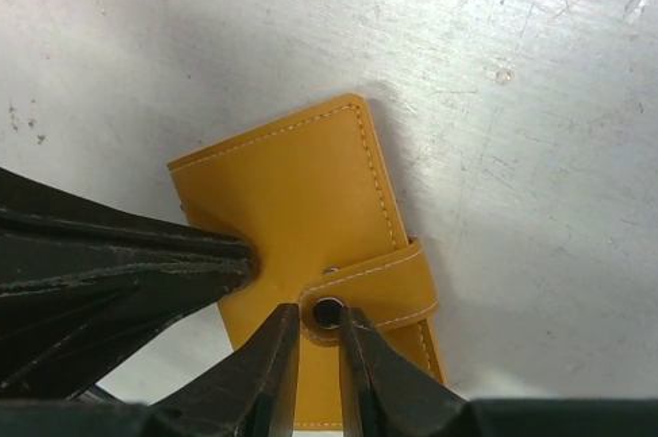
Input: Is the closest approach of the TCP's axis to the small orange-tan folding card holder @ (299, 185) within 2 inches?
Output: Yes.
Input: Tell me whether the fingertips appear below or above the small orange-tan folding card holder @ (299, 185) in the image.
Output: Below.
